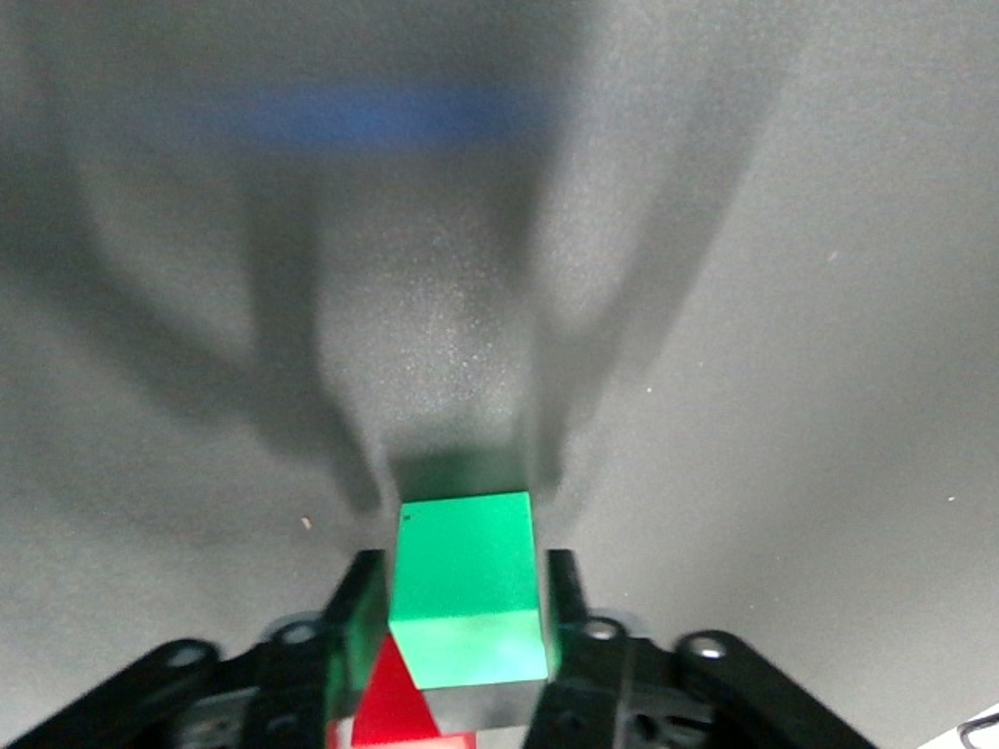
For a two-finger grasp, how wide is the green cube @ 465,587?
Just about 1.3 in.
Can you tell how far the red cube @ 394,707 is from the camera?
Estimated at 6.3 in.
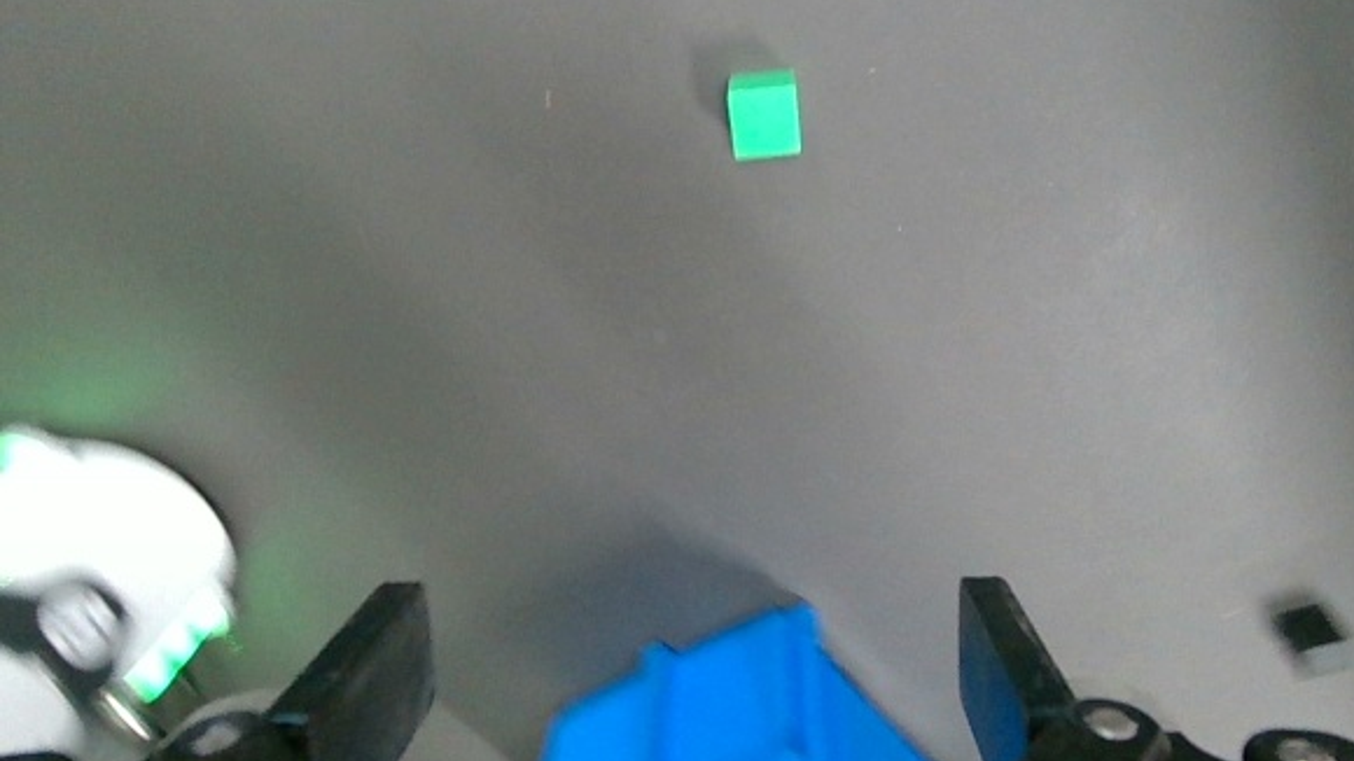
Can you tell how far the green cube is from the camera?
Estimated at 19.1 in.
